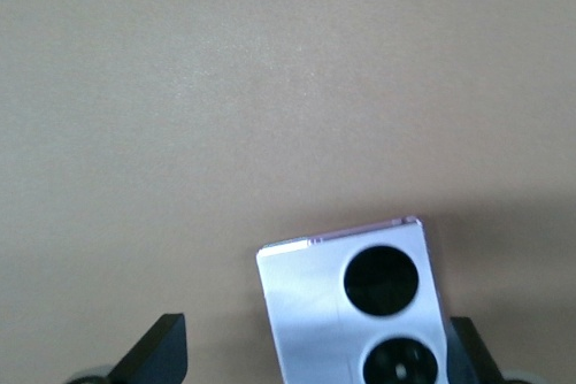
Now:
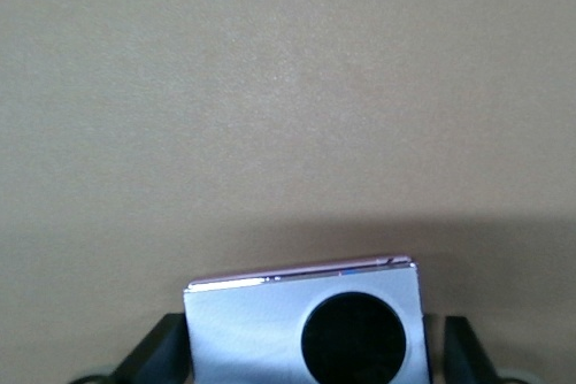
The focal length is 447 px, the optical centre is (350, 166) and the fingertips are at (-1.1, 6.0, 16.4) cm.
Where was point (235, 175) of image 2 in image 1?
[281, 168]
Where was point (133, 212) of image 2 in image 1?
[210, 202]
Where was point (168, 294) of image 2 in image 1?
[242, 261]
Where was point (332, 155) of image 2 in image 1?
[354, 147]
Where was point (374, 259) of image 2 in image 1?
[390, 220]
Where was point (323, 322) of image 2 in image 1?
[357, 267]
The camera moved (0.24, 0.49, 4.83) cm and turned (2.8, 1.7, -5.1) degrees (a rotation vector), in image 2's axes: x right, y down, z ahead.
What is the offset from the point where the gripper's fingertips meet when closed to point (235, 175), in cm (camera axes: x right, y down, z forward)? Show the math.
Same point in image 1: (281, 168)
Lens distortion: small
Corrected for the turn = (281, 168) rotated by (-2.8, -1.7, 5.1) degrees = (266, 183)
Parallax in x = 266 - 235 = 31 px
Pixels from centre = 266 - 350 = -84 px
Depth = (focal length * move right - pixels from centre * move ahead) / parallax = (447 * 0.24 - (-84) * 4.83) / 31 = (107.28 - (-405.72)) / 31 = 513 / 31 = 16.5 cm
Right of the camera = (x - centre x) * depth / focal length = (235 - 350) * 16.5 / 447 = -4.2 cm
Down from the camera = (y - centre y) * depth / focal length = (175 - 166) * 16.5 / 447 = 0.3 cm
From the fingertips = (right, down, depth) - fingertips = (-4.2, 0.3, 16.5) - (-1.1, 6.0, 16.4) = (-3.1, -5.7, 0.1) cm
Between the fingers? no
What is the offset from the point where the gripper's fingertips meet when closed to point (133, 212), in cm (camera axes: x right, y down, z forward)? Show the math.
Same point in image 1: (210, 202)
Lens distortion: small
Corrected for the turn = (210, 202) rotated by (-2.8, -1.7, 5.1) degrees = (191, 211)
Parallax in x = 191 - 133 = 58 px
Pixels from centre = 191 - 350 = -159 px
Depth = (focal length * move right - pixels from centre * move ahead) / parallax = (447 * 0.24 - (-159) * 4.83) / 58 = (107.28 - (-767.97)) / 58 = 875.25 / 58 = 15.1 cm
Right of the camera = (x - centre x) * depth / focal length = (133 - 350) * 15.1 / 447 = -7.3 cm
Down from the camera = (y - centre y) * depth / focal length = (212 - 166) * 15.1 / 447 = 1.6 cm
From the fingertips = (right, down, depth) - fingertips = (-7.3, 1.6, 15.1) - (-1.1, 6.0, 16.4) = (-6.2, -4.4, -1.3) cm
Between the fingers? no
